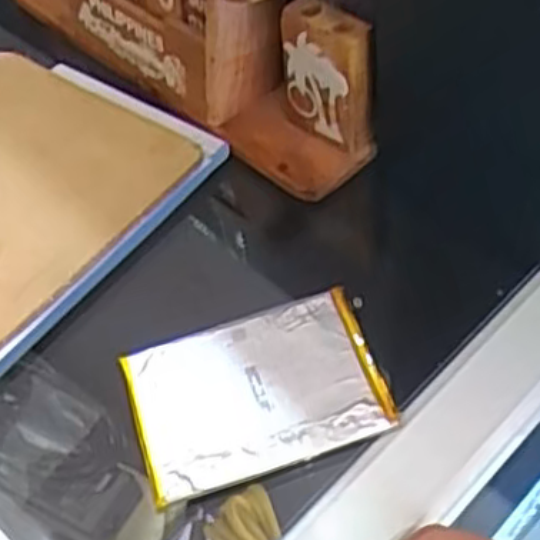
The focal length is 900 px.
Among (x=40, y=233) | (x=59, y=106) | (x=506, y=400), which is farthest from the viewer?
(x=59, y=106)

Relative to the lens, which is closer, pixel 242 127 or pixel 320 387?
pixel 320 387

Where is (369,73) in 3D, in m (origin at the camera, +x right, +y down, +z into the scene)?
(0.040, -0.079, 0.359)

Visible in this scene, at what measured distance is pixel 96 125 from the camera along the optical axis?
1.333 ft

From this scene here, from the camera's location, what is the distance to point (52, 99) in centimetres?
42.1

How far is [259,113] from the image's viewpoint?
40.4cm

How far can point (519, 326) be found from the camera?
32.5 cm

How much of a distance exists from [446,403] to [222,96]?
173 millimetres

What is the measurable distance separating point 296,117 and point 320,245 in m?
0.086

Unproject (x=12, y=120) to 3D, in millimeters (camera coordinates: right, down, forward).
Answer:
(-118, -68, 416)

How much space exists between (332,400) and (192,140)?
0.461 feet

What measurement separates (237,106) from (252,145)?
0.022m

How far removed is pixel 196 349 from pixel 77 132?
0.123 meters

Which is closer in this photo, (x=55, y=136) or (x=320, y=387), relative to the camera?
(x=320, y=387)

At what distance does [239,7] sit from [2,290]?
14.6 centimetres

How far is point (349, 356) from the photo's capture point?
330mm

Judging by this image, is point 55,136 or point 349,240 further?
point 349,240

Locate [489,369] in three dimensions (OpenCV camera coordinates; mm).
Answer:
(78, 35, 318)

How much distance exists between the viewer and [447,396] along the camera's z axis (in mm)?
314

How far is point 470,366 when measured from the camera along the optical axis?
32.0cm

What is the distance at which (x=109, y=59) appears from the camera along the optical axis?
448 millimetres

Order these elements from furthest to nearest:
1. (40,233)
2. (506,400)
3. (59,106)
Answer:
1. (59,106)
2. (40,233)
3. (506,400)

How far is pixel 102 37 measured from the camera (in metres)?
0.440
